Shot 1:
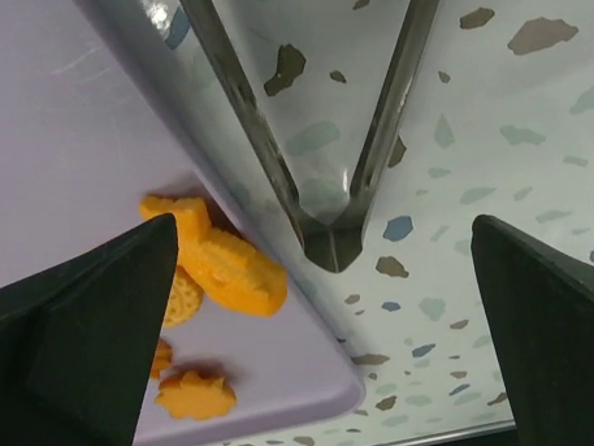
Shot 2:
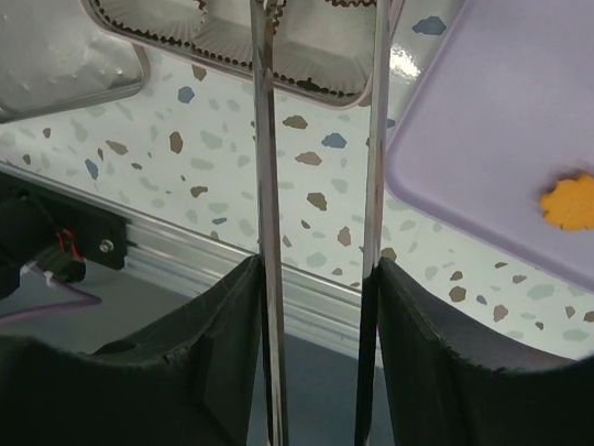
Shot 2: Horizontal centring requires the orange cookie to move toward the left.
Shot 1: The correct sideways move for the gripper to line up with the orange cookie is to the left.
